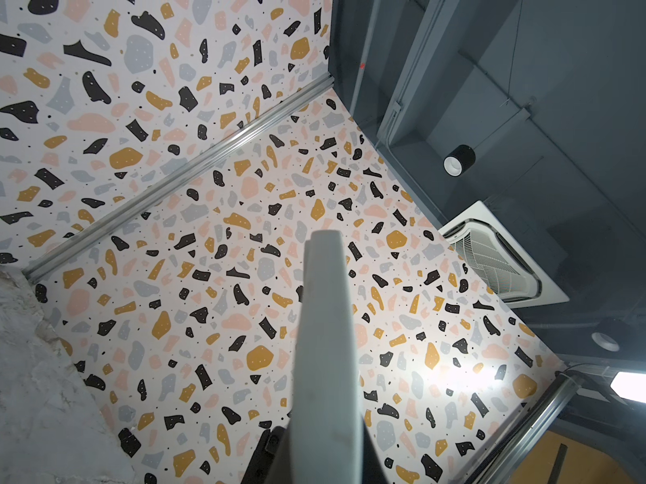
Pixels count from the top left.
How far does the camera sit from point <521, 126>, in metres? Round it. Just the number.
2.40

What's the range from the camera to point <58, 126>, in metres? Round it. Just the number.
0.49

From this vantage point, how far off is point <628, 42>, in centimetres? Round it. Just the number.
170

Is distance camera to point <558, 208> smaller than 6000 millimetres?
yes

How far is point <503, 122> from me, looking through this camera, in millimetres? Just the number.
2496

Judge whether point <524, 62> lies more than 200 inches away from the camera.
no

